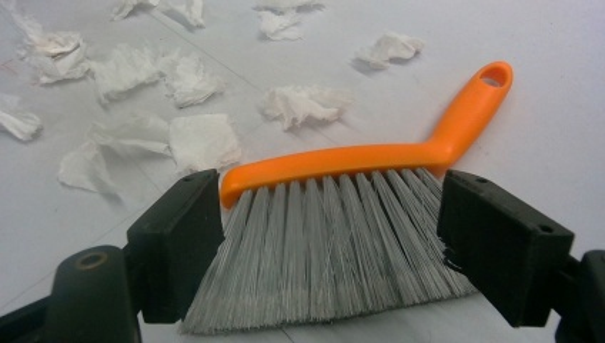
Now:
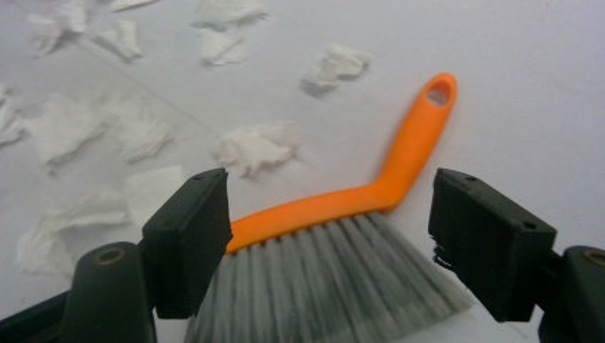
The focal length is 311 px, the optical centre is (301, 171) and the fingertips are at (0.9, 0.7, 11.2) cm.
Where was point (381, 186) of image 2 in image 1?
[432, 147]
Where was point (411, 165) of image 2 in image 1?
[465, 132]
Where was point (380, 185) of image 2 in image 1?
[430, 146]
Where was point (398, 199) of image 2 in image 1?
[449, 160]
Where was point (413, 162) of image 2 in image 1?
[466, 130]
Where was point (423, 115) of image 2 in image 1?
[477, 91]
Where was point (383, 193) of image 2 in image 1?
[433, 153]
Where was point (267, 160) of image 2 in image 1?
[314, 115]
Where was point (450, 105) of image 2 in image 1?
[506, 86]
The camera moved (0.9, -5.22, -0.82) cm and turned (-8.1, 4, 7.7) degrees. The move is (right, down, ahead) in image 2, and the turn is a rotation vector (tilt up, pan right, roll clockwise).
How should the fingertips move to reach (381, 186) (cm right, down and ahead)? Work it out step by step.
In image 1: (432, 147)
Lens distortion: small
With the camera's turn undone = (432, 147) rotated by (8.1, -4, -7.7) degrees = (403, 87)
Disparity in y = 87 − 186 = -99 px
Pixels from centre = 87 − 171 = -84 px
Depth = (focal length × move down − pixels from centre × move ahead) ÷ disparity = (311 × (-5.22) − (-84) × (-0.82)) ÷ (-99) = (-1623.42 − 68.88) ÷ (-99) = -1692.3 ÷ (-99) = 17.1 cm
Right of the camera = (x − centre x) × depth ÷ focal length = (381 − 301) × 17.1 ÷ 311 = 4.4 cm
Down from the camera = (y − centre y) × depth ÷ focal length = (186 − 171) × 17.1 ÷ 311 = 0.8 cm
Offset = (right, down, depth) − fingertips = (4.4, 0.8, 17.1) − (0.9, 0.7, 11.2) = (3.5, 0.1, 5.9) cm
Between the fingers? no
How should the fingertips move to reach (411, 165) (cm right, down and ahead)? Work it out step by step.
In image 1: (465, 132)
Lens distortion: small
With the camera's turn undone = (465, 132) rotated by (8.1, -4, -7.7) degrees = (433, 68)
Disparity in y = 68 − 165 = -97 px
Pixels from centre = 68 − 171 = -103 px
Depth = (focal length × move down − pixels from centre × move ahead) ÷ disparity = (311 × (-5.22) − (-103) × (-0.82)) ÷ (-97) = (-1623.42 − 84.46) ÷ (-97) = -1707.88 ÷ (-97) = 17.6 cm
Right of the camera = (x − centre x) × depth ÷ focal length = (411 − 301) × 17.6 ÷ 311 = 6.2 cm
Down from the camera = (y − centre y) × depth ÷ focal length = (165 − 171) × 17.6 ÷ 311 = -0.3 cm
Offset = (right, down, depth) − fingertips = (6.2, -0.3, 17.6) − (0.9, 0.7, 11.2) = (5.3, -1.0, 6.4) cm
Between the fingers? no
